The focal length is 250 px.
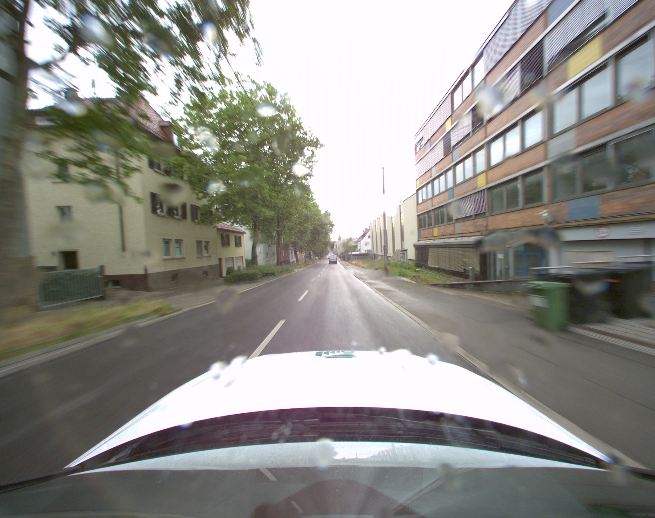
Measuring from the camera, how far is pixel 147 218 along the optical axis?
15.4 meters

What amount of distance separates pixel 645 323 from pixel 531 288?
1.89m

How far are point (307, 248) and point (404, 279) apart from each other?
45.7 metres

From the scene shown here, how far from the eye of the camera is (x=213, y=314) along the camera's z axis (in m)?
7.12

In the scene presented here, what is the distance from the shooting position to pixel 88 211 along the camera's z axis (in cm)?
1503

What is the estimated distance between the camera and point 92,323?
5193 mm

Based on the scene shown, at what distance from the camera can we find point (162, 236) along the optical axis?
662 inches

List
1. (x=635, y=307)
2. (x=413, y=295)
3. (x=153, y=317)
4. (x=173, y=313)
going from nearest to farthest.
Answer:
1. (x=635, y=307)
2. (x=153, y=317)
3. (x=173, y=313)
4. (x=413, y=295)

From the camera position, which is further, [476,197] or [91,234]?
[476,197]

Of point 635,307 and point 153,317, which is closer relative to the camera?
point 635,307

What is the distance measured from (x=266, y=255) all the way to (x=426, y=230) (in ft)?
88.1

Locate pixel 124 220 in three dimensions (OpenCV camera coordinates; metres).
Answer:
(-12.77, -2.25, 15.09)

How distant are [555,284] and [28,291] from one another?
16.3 m

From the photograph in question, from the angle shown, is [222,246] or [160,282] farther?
[222,246]

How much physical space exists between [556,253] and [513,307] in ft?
30.4

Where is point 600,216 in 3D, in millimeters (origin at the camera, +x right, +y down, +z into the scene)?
(11565, -1737, 10557)

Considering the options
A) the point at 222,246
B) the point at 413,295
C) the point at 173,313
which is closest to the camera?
the point at 173,313

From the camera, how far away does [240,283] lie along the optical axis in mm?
16657

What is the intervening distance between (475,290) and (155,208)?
65.3 ft

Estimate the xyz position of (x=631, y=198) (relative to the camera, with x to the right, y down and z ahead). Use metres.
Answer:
(11.55, -2.24, 9.46)

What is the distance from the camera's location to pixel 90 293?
12.1 metres

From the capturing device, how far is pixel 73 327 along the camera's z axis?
4.89 metres

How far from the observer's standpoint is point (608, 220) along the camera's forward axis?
10.3m
